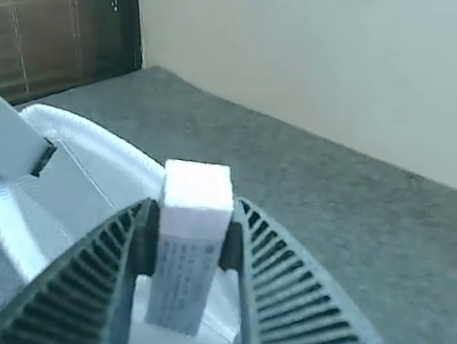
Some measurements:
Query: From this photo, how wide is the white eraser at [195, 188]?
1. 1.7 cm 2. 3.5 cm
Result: 1.
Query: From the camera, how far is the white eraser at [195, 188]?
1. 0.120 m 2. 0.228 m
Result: 1.
